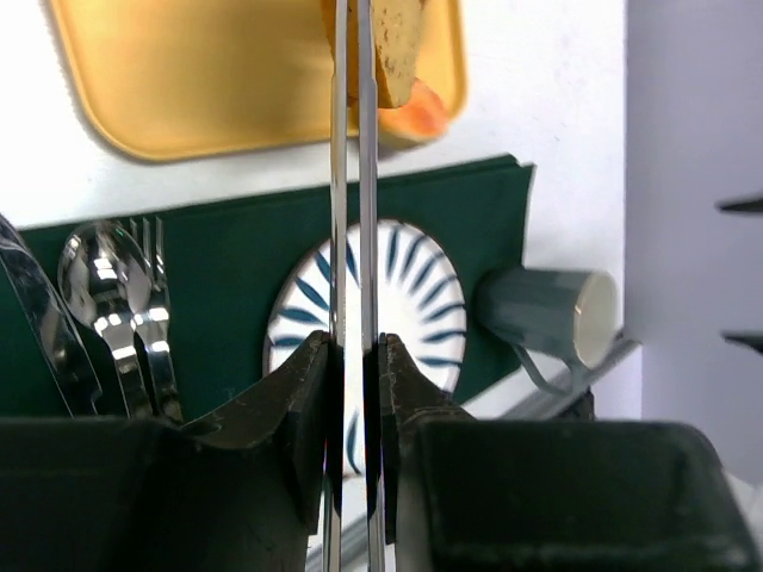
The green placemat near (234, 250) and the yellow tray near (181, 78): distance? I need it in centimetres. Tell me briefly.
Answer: Around 10.3 centimeters.
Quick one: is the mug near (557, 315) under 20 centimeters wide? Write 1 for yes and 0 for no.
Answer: 1
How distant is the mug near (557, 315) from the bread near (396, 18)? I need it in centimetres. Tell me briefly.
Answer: Roughly 27.1 centimeters in a straight line.
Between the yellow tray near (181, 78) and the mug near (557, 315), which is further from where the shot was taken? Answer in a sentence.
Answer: The mug sits farther back.
